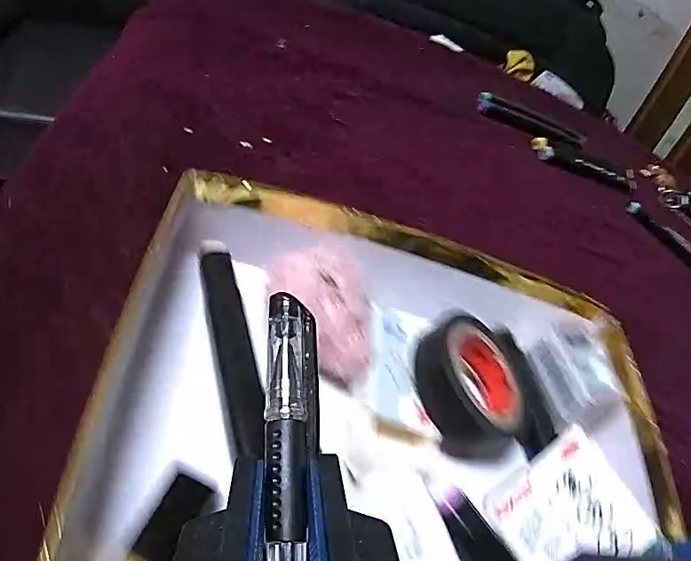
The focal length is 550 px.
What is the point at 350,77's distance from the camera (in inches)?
17.53

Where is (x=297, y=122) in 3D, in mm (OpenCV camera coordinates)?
(-30, -107, 357)

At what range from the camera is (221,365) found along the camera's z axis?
189 millimetres

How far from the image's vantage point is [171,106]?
31.5cm

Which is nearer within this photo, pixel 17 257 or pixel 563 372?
pixel 17 257

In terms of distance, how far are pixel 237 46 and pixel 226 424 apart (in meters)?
0.340

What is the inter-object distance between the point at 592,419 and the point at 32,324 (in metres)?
0.245

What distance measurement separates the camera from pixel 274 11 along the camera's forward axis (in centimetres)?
50.7

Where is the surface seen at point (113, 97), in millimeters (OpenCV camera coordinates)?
(-138, -116, 301)

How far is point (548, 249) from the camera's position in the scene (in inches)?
14.73

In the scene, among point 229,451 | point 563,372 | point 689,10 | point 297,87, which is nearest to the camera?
point 229,451

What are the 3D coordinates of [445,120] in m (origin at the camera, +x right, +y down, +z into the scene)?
(0.090, -0.141, 0.463)

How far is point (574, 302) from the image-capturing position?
0.878 feet

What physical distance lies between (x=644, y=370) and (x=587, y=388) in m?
0.130

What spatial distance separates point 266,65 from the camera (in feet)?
1.326

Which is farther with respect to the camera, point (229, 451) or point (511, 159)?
point (511, 159)

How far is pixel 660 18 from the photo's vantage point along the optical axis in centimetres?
158.2

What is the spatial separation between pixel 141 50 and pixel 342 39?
0.733 ft

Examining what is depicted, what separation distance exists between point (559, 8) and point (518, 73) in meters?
0.320

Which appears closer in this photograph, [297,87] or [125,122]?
[125,122]

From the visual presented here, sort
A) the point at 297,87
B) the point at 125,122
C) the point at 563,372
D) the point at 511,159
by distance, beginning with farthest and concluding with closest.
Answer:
1. the point at 511,159
2. the point at 297,87
3. the point at 125,122
4. the point at 563,372

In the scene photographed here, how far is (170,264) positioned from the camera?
8.09 inches

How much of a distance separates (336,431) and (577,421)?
0.119m
